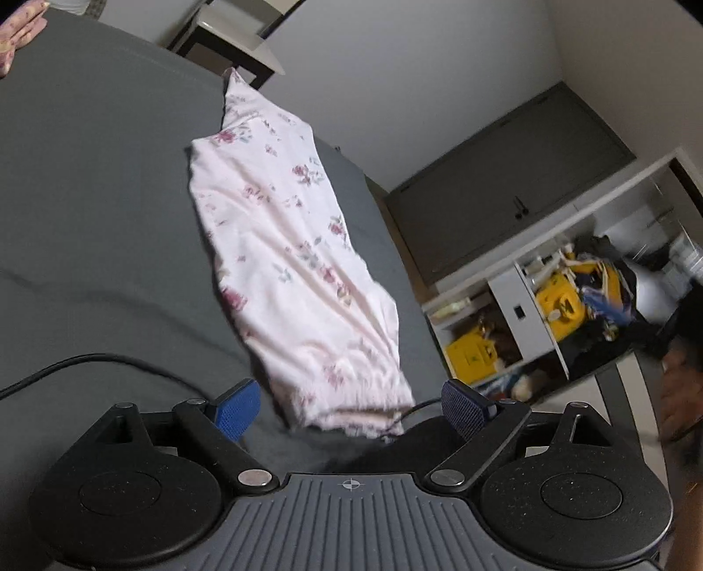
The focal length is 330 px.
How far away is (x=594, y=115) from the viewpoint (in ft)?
5.609

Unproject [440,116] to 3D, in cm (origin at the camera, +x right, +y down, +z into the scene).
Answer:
(67.4, -137.4, 208.7)

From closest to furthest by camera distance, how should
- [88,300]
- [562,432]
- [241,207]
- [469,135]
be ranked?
[562,432] < [88,300] < [241,207] < [469,135]

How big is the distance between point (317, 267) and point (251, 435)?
0.203 meters

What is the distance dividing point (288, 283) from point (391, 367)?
0.147m

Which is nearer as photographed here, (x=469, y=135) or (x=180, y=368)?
(x=180, y=368)

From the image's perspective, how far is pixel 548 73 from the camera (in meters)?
1.786

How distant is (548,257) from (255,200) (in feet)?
6.364

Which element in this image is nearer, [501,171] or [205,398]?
[205,398]

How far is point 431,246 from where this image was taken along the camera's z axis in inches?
98.19

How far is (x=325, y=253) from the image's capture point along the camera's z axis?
1.341 ft

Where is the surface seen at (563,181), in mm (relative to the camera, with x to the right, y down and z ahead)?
(1511, -863, 1874)

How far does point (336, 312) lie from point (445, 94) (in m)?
2.231

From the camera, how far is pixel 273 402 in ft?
0.835

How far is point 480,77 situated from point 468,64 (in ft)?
0.564

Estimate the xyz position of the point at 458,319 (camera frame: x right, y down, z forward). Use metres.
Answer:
(0.699, 0.099, 2.047)

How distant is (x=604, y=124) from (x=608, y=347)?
172.8 cm

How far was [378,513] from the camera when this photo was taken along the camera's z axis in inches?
2.01

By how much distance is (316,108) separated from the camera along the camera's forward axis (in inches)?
68.21

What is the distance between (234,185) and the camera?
33.6 centimetres

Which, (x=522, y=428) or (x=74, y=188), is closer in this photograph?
(x=522, y=428)

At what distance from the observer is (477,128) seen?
89.80 inches

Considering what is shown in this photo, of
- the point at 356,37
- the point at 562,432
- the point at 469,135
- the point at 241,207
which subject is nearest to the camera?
the point at 562,432
